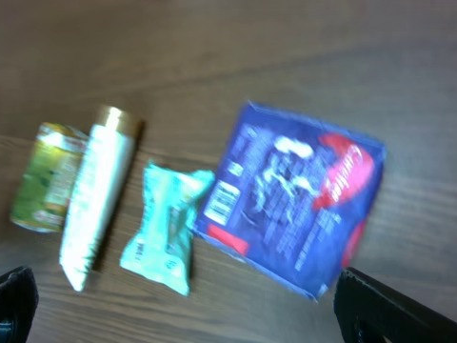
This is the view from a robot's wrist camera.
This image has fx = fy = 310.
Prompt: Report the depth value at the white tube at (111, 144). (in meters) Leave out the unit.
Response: 0.351

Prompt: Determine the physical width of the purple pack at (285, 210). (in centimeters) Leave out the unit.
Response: 11.9

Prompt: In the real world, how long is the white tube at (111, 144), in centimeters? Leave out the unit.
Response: 21.0

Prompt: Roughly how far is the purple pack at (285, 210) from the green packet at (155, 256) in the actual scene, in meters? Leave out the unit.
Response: 0.143

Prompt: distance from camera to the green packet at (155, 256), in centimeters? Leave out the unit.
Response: 31.4

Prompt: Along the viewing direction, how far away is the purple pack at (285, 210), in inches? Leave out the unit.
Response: 9.3

